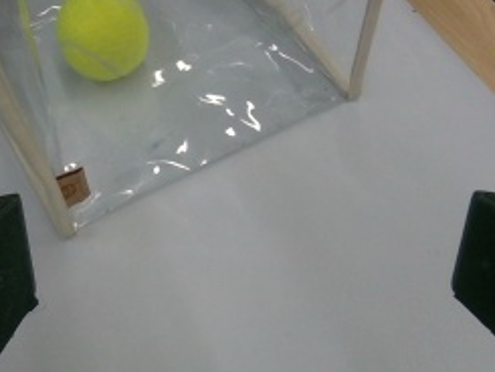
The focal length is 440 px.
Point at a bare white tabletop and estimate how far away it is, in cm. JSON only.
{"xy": [269, 310], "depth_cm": 27.6}
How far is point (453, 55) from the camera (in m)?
0.367
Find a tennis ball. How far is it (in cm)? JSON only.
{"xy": [102, 31], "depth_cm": 31.1}
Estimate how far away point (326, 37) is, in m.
0.360
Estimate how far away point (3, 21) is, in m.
0.384
